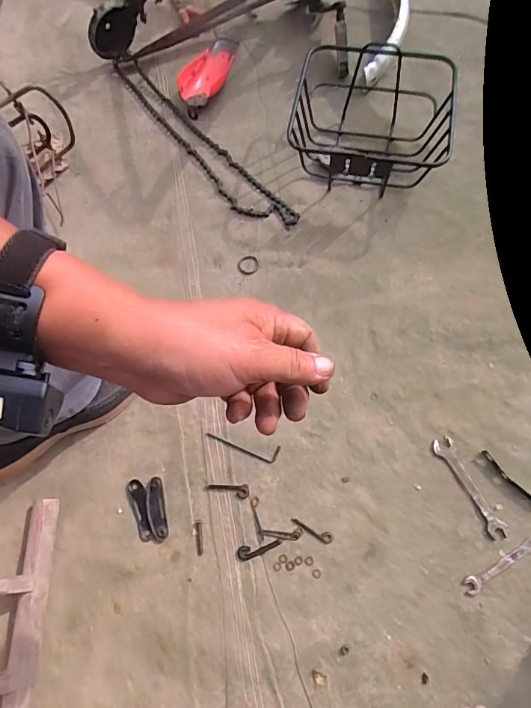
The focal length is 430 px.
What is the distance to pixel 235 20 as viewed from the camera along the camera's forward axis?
0.83m

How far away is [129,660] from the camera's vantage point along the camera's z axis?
1.876ft

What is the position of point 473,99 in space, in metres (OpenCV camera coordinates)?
(0.383, -0.469, 0.792)

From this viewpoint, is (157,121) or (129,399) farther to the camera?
(157,121)

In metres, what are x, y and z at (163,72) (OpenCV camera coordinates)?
(-0.207, -0.571, 0.872)

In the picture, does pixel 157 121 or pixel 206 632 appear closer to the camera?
pixel 206 632

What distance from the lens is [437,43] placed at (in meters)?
0.86

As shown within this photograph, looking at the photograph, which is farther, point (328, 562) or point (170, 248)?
point (170, 248)

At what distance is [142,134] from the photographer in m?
0.84

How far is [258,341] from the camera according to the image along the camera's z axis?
257 mm

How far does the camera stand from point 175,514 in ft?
2.02

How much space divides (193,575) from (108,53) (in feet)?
3.20

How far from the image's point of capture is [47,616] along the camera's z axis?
58.9cm

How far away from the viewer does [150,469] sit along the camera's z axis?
640mm

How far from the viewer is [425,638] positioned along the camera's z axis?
56.7 cm

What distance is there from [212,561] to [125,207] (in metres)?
0.63

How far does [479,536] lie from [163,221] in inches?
28.01

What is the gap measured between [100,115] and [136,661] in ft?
3.10

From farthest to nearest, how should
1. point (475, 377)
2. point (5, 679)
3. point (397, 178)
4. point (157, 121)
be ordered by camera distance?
point (157, 121), point (397, 178), point (475, 377), point (5, 679)

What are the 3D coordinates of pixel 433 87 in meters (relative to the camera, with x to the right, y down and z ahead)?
(0.323, -0.511, 0.824)

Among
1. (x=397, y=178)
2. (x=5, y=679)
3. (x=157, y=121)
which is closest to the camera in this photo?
(x=5, y=679)

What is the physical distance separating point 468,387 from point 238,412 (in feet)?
1.62

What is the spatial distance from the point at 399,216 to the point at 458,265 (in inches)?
5.15
